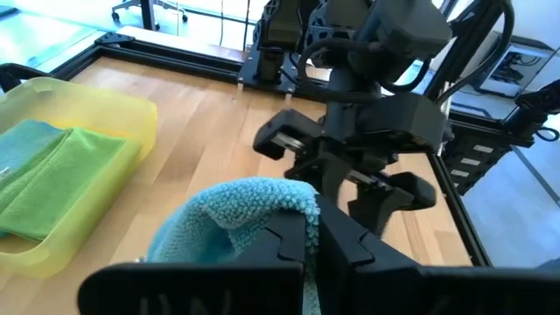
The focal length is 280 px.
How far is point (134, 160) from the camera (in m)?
0.399
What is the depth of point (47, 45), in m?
2.170
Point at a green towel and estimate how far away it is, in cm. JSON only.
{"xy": [41, 189], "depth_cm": 31.5}
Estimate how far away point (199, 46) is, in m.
0.690
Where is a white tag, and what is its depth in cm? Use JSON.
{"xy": [467, 161], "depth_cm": 69.6}
